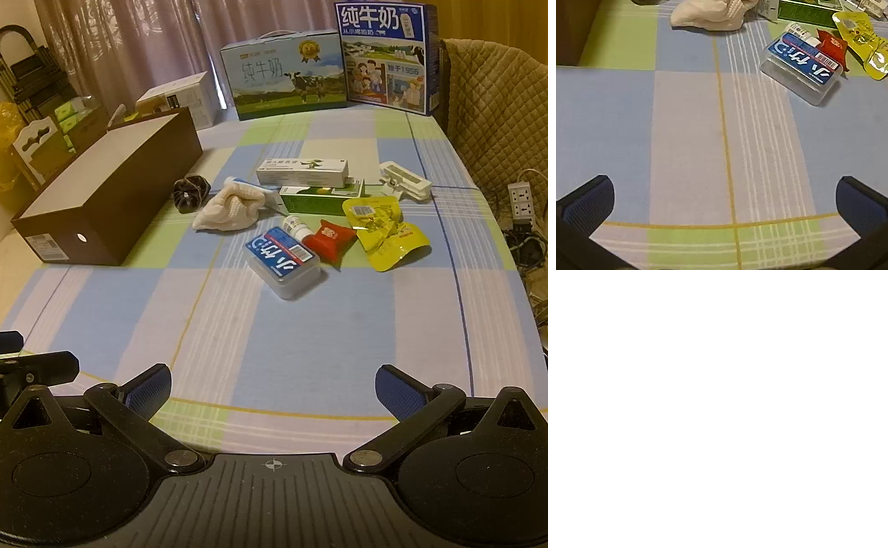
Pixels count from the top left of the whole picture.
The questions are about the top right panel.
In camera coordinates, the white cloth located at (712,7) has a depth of 35.9 cm.
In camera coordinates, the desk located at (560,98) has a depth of 30.9 cm.
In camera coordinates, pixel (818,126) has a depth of 33.6 cm.
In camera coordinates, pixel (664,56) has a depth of 36.1 cm.
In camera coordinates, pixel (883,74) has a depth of 38.7 cm.
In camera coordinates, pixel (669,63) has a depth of 35.6 cm.
